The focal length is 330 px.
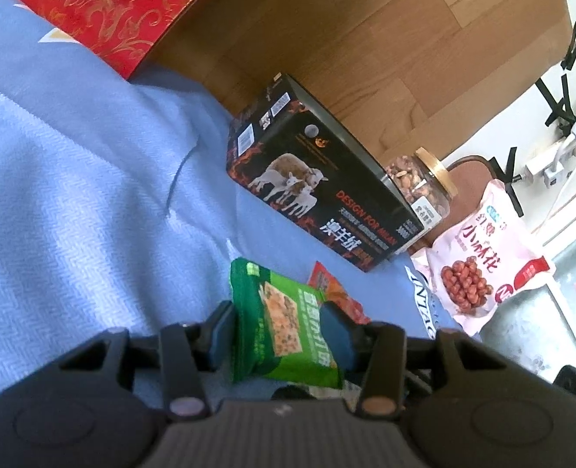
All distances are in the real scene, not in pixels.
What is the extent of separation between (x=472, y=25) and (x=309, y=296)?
42.0 cm

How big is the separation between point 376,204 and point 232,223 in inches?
5.90

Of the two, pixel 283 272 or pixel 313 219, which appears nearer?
pixel 283 272

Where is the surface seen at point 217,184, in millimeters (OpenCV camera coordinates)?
(-51, -36, 231)

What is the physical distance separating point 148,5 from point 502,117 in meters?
0.538

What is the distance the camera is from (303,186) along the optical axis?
10.89 inches

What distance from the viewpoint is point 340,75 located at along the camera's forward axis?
38.2 cm

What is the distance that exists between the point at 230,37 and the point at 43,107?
26.3cm

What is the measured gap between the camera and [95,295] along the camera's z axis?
10.9 cm

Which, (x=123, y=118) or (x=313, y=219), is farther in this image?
(x=313, y=219)

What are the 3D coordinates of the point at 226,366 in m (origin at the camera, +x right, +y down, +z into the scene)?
(-0.028, 0.060, 0.137)

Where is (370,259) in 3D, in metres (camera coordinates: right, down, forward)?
(0.092, 0.029, 0.353)

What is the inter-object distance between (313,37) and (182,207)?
289mm

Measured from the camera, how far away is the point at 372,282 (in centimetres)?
36.3

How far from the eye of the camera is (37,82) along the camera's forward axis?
0.444ft

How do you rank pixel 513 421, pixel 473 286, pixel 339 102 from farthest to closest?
pixel 473 286
pixel 339 102
pixel 513 421

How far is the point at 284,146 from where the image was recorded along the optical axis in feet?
0.820

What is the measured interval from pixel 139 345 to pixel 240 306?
6.8 centimetres

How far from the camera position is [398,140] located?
0.460 metres

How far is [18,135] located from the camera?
0.113 meters

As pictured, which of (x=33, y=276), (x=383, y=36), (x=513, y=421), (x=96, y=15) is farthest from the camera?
(x=383, y=36)

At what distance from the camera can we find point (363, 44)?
0.351 m

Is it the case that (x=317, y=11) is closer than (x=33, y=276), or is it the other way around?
(x=33, y=276)
